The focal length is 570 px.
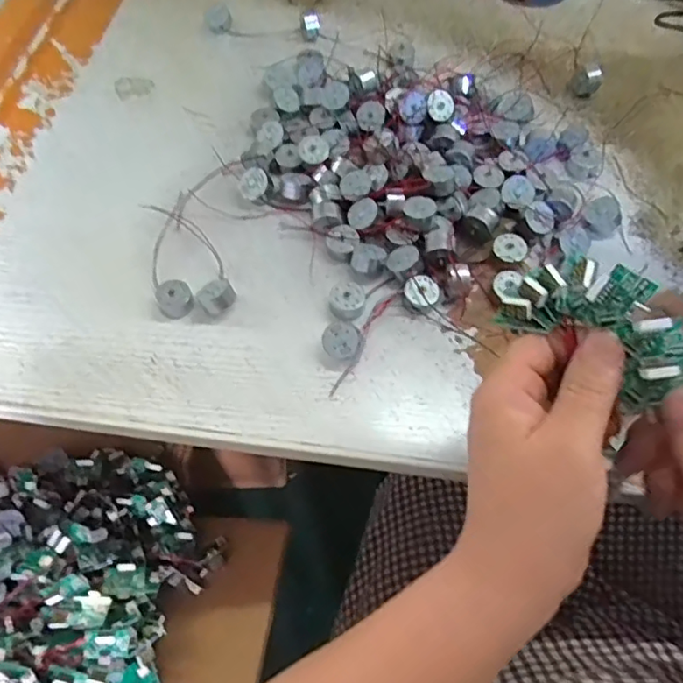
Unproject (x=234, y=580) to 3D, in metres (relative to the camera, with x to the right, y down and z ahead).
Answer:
(-0.090, 0.201, 0.478)

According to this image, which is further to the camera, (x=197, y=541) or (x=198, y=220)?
(x=197, y=541)

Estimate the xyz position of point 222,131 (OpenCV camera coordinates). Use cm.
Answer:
(-10.0, -17.6, 47.8)

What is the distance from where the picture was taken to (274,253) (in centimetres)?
41.4

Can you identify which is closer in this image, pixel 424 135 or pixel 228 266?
pixel 228 266

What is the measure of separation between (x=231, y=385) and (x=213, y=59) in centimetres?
33.4

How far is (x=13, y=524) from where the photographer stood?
0.474 m

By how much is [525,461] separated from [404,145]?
30.5cm

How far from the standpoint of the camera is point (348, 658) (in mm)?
259

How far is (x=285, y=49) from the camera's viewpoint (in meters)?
0.532

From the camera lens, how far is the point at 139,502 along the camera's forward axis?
0.500 meters

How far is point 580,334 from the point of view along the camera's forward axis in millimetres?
253

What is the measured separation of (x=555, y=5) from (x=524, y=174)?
0.790 feet

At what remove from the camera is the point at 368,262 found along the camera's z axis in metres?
0.398

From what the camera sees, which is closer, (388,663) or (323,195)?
(388,663)

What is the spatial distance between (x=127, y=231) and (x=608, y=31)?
1.563ft

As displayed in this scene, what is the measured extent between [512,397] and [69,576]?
377 millimetres

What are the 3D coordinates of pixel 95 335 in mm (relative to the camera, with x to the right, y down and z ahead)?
(-167, -4, 386)

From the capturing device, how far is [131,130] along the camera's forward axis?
0.482 meters

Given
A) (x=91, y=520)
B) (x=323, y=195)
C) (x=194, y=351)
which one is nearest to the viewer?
(x=194, y=351)

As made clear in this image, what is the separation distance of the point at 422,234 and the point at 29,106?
365 mm

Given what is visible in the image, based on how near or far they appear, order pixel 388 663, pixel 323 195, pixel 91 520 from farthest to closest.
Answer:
pixel 91 520
pixel 323 195
pixel 388 663

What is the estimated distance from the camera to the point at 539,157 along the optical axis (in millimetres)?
444
